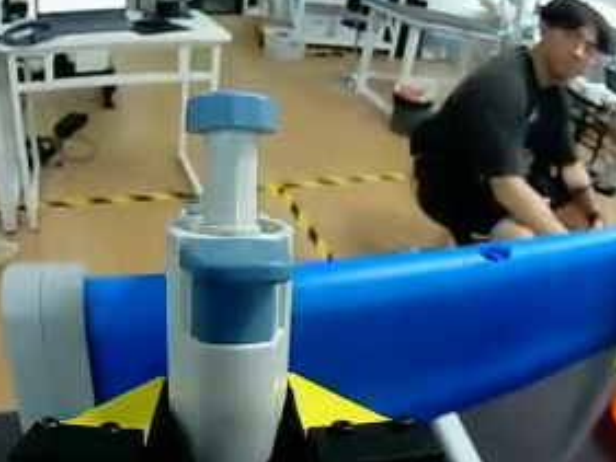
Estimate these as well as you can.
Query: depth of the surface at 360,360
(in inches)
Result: 5.5 inches.
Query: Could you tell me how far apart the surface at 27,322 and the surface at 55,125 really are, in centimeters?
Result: My estimate is 256.8 centimeters.
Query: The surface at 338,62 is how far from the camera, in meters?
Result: Looks like 4.213 meters.
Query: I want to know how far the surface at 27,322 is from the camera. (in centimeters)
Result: It's about 9.3 centimeters away.
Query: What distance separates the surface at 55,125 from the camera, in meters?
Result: It's roughly 2.228 meters from the lens.
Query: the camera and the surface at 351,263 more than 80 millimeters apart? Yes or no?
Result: Yes.
